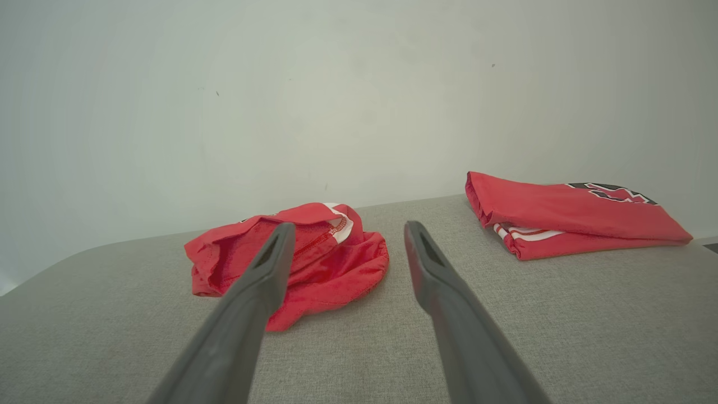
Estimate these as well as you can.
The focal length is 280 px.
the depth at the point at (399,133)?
60 cm
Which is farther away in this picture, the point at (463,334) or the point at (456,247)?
The point at (456,247)
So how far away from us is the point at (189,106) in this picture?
60 cm
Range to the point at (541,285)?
25 cm
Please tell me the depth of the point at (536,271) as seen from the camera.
27 cm
